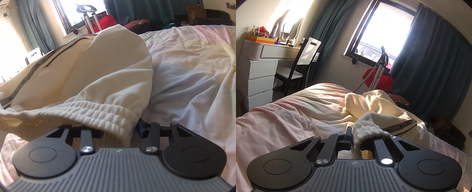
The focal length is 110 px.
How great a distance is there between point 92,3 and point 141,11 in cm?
78.2

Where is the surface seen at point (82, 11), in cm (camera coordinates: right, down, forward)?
(-35.7, -78.3, 75.9)

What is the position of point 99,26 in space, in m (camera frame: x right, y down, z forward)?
(-0.231, -0.771, 1.052)

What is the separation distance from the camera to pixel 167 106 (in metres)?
0.165

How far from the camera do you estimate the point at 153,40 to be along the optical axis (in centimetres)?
43.6

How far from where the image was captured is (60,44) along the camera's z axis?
1562 mm

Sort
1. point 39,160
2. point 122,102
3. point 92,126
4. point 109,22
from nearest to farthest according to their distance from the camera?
1. point 39,160
2. point 92,126
3. point 122,102
4. point 109,22

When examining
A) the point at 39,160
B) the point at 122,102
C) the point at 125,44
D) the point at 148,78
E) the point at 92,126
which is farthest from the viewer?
the point at 125,44

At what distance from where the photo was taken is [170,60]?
25.9 cm

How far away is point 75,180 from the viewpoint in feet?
0.112

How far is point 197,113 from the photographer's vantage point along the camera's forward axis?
0.127 meters

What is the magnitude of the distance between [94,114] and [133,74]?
7.5 centimetres

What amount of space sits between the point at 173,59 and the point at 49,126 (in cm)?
29.9

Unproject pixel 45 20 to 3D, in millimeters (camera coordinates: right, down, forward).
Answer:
(-1319, -1322, 1257)

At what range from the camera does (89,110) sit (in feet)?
0.320

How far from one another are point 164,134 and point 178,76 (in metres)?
0.156

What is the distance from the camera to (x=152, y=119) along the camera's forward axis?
165 millimetres

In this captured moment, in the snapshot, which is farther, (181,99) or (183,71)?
(183,71)

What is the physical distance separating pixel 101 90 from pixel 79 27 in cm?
177.5

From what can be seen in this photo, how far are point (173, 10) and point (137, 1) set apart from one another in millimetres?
560

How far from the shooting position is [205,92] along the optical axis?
14.1cm

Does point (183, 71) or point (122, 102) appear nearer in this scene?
point (122, 102)

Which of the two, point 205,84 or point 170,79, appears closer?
point 205,84
